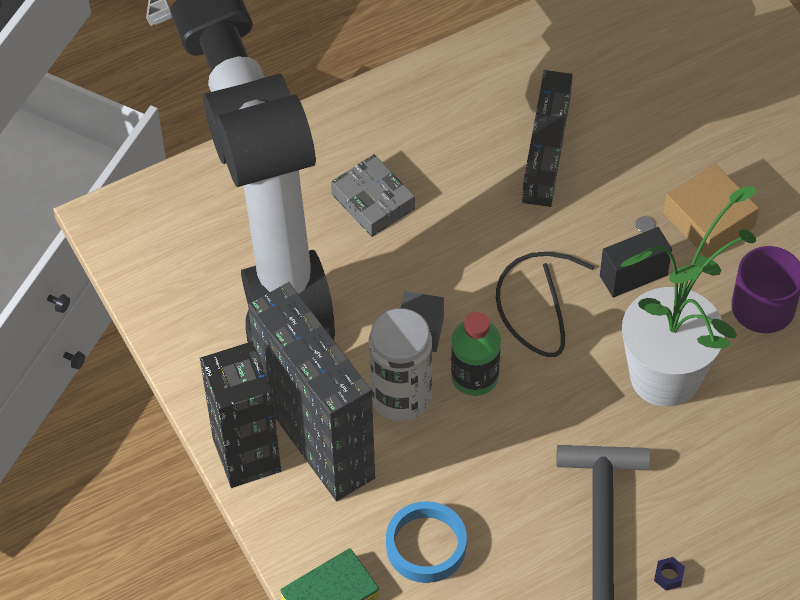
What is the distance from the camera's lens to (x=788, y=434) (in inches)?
110.29

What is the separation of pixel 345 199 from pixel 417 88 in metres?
0.219

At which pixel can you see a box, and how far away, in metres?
[373,195], 2.958 metres

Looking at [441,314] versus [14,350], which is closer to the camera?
[441,314]

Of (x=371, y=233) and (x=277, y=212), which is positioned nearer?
(x=277, y=212)

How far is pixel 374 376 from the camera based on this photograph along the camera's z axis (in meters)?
2.751

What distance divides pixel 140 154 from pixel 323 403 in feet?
3.011

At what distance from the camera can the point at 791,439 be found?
2.798 meters

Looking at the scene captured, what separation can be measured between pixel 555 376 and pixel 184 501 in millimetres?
908

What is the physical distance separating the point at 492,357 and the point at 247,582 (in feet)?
2.844

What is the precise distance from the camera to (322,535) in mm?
2734

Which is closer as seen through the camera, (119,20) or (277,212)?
(277,212)

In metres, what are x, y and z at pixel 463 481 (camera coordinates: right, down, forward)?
(0.076, 0.218, 2.771)

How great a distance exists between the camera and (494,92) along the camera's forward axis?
3083 mm

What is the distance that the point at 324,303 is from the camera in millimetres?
2773

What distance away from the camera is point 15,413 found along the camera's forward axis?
3.339 m

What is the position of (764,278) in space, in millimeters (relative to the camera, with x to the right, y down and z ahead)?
(461, -27, 2914)

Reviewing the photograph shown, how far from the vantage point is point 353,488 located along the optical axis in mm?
2758
